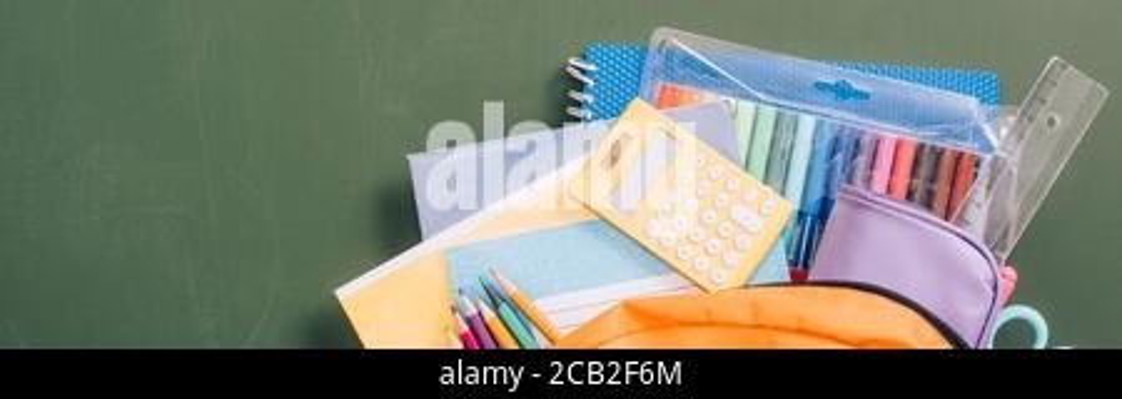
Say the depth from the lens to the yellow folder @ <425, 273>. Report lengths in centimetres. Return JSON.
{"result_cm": 95.0}
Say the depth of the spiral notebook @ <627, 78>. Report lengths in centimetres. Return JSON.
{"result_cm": 99.1}
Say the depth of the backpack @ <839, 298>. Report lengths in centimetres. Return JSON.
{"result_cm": 88.0}
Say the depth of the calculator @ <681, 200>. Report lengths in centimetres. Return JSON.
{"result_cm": 95.9}
